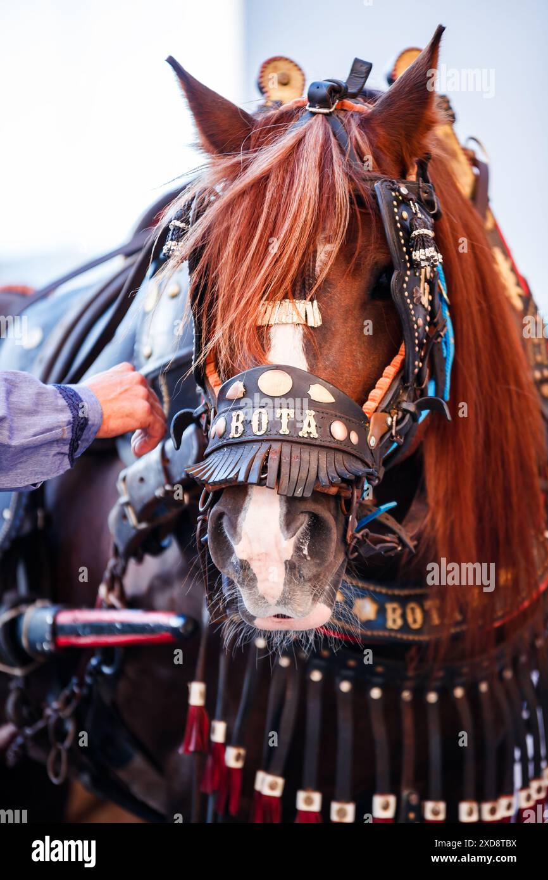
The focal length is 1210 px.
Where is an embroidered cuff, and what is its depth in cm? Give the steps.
Position in the image: (79, 417)
Edge pixels: (71, 466), (78, 386)
Size in pixels = √((78 - 71)² + (466 - 386)²) = 80 px
Physical size ≈ 10.9 cm
Distance = focal length × physical size / size in pixels = 1210 × 10.9 / 80 = 164.9 cm
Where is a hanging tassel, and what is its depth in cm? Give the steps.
Position in the image: (217, 739)
Edge pixels: (209, 822), (224, 651)
Size in pixels = √((224 - 209)² + (822 - 651)²) = 172 px
Physical size ≈ 25.2 cm
Distance = focal length × physical size / size in pixels = 1210 × 25.2 / 172 = 177.3 cm
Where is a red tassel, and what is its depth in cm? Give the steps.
Position in the image: (214, 769)
Edge pixels: (209, 794), (219, 742)
Size in pixels = √((219 - 209)² + (794 - 742)²) = 53 px
Physical size ≈ 7.6 cm
Distance = focal length × physical size / size in pixels = 1210 × 7.6 / 53 = 173.5 cm
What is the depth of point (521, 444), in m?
1.78
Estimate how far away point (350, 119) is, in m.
1.56
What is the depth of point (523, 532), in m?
1.80
